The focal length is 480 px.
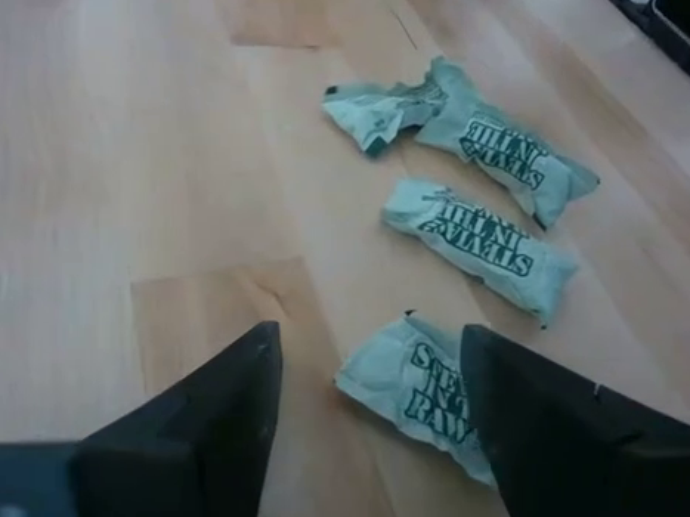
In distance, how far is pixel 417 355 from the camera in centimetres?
11.0

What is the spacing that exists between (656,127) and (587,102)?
0.033 meters

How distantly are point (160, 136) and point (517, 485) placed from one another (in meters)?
0.123

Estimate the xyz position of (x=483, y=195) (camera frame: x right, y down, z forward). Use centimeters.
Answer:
(4.5, -2.0, 15.6)

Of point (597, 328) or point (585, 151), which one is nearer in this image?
point (597, 328)

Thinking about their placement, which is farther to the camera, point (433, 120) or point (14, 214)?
point (433, 120)

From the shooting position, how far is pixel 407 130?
6.42 inches

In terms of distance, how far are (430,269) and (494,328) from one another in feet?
0.075

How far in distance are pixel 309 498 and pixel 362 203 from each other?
8.0 centimetres

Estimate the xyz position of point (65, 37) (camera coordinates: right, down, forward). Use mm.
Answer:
(-88, -70, 147)

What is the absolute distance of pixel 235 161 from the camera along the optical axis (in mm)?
137

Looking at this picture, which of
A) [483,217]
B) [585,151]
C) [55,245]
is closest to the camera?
[55,245]

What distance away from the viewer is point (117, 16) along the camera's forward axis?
159 millimetres

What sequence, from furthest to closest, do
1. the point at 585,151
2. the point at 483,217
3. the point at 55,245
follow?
1. the point at 585,151
2. the point at 483,217
3. the point at 55,245

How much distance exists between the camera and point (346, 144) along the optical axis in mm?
153

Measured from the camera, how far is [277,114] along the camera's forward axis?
15.2 centimetres

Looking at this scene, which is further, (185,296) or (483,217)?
(483,217)

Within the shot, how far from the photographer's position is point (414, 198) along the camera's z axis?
0.141m

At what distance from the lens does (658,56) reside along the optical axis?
250 mm

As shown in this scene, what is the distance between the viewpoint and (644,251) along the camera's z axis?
0.162 meters

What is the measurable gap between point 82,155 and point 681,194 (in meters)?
0.209

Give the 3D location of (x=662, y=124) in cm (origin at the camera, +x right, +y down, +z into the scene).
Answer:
(13.9, -5.9, 21.3)

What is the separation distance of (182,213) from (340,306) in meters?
0.047
